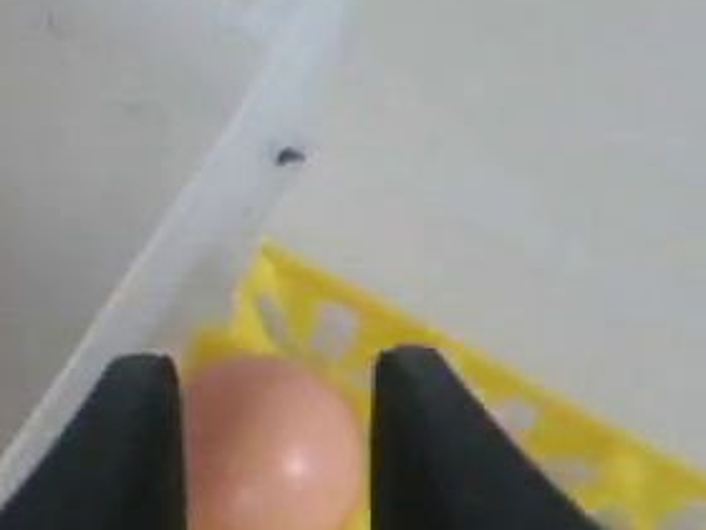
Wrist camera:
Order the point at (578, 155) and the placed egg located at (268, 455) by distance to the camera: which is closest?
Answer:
the placed egg located at (268, 455)
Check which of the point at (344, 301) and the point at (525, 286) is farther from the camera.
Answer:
the point at (525, 286)
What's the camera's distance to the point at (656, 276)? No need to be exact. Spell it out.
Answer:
three hundred fifty-three millimetres
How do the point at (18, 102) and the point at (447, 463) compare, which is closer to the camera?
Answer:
the point at (447, 463)
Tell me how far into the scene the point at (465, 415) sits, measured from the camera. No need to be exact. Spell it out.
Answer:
one hundred four millimetres
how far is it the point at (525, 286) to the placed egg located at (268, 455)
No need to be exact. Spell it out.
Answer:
one hundred twenty-three millimetres
